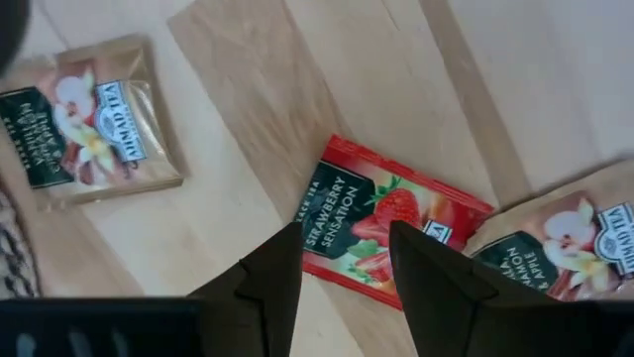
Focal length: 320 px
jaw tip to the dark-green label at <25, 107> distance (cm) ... 14.9
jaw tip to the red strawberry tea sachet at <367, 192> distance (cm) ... 3.8
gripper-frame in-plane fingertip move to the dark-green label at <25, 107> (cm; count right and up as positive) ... (-13.8, 3.8)
